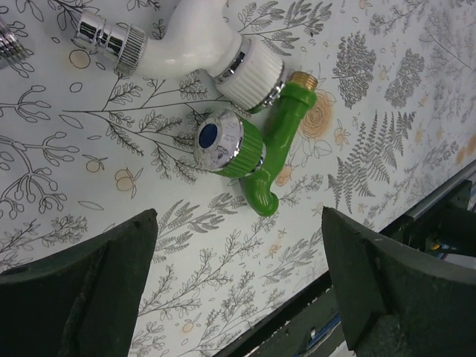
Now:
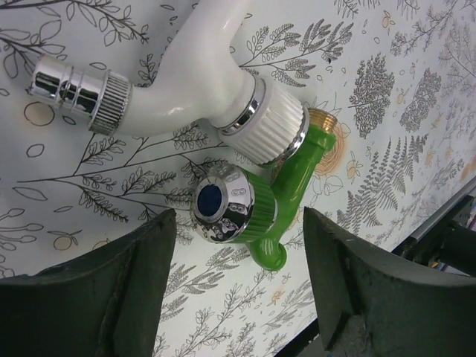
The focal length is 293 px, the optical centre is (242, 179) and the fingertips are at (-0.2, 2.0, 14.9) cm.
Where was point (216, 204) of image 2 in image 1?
[212, 138]
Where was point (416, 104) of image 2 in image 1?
[400, 81]
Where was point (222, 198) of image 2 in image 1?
[217, 133]
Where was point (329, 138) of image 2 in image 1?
[311, 96]
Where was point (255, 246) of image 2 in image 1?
[250, 192]
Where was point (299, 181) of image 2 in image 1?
[286, 132]
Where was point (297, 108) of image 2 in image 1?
[277, 60]
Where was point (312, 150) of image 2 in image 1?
[296, 105]
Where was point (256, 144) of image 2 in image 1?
[245, 88]
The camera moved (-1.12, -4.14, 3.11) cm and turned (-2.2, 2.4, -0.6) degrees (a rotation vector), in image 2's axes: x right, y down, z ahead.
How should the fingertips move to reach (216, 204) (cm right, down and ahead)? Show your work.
Same point in image 1: (212, 138)
Lens distortion: small
Without the rotation = (212, 138) rotated by (2.2, -2.4, 0.6) degrees = (200, 126)
Shift in y = 126 - 204 = -78 px
Pixels from centre = 126 - 179 = -53 px
Depth = (focal length · move down - pixels from centre · move ahead) / shift = (293 · (-4.14) - (-53) · 3.11) / (-78) = (-1213.02 - (-164.83)) / (-78) = -1048.19 / (-78) = 13.4 cm
Right of the camera = (x - centre x) · depth / focal length = (216 - 242) · 13.4 / 293 = -1.2 cm
Down from the camera = (y - centre y) · depth / focal length = (204 - 179) · 13.4 / 293 = 1.1 cm
Offset = (right, down, depth) - fingertips = (-1.2, 1.1, 13.4) - (-0.2, 2.0, 14.9) = (-1.0, -0.9, -1.5) cm
Between the fingers? maybe
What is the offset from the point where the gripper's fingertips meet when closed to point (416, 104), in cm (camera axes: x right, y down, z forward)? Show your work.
Same point in image 1: (400, 81)
Lens distortion: small
Without the rotation = (400, 81) rotated by (2.2, -2.4, 0.6) degrees = (388, 72)
Shift in y = 72 - 104 = -32 px
Pixels from centre = 72 - 179 = -107 px
Depth = (focal length · move down - pixels from centre · move ahead) / shift = (293 · (-4.14) - (-107) · 3.11) / (-32) = (-1213.02 - (-332.77)) / (-32) = -880.25 / (-32) = 27.5 cm
Right of the camera ≈ 16.6 cm
Down from the camera ≈ -7.1 cm
Offset = (right, down, depth) - fingertips = (16.6, -7.1, 27.5) - (-0.2, 2.0, 14.9) = (16.8, -9.1, 12.6) cm
Between the fingers? no
